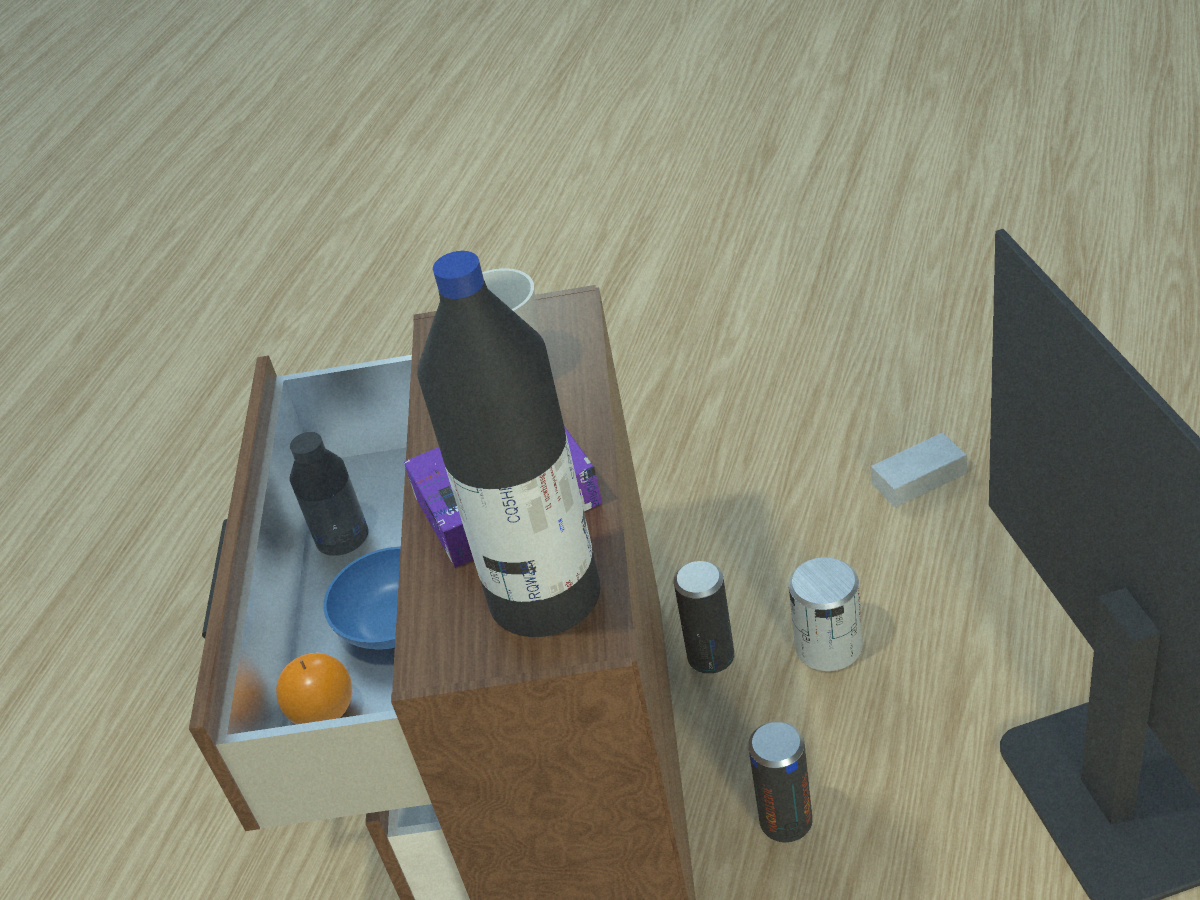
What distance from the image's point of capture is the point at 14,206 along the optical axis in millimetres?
2688

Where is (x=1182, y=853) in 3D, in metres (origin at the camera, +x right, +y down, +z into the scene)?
(0.544, 0.377, 1.391)

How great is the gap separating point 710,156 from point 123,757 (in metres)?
1.334

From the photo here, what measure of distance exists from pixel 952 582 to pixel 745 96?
1172mm

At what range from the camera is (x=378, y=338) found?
7.262ft

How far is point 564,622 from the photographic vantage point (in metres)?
1.112

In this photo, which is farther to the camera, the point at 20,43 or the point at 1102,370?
the point at 20,43

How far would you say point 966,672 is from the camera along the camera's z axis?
1596 millimetres

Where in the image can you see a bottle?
(326, 496)

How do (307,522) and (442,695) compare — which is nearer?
(442,695)

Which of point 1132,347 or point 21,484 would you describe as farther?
point 21,484

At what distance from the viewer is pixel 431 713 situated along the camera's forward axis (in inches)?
43.48

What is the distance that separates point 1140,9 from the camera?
2.579 meters

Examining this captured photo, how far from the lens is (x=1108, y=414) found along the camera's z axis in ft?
4.017

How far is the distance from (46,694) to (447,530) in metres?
0.861

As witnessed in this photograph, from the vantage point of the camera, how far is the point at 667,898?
50.77 inches

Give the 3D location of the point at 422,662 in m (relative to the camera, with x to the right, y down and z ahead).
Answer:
(-0.133, 0.159, 1.116)

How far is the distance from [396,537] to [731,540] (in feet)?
1.656
